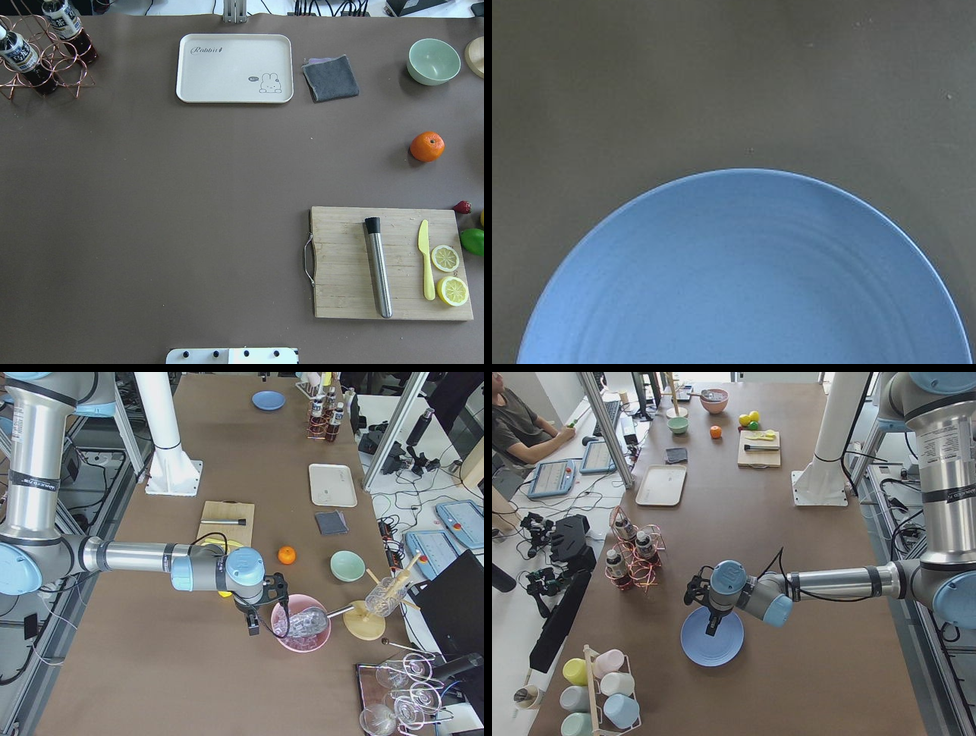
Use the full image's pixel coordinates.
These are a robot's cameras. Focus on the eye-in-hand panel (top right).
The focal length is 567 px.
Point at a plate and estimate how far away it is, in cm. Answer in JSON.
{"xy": [743, 350], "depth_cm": 30.5}
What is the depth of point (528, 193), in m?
0.315
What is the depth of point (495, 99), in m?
0.323
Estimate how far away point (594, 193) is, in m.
0.318
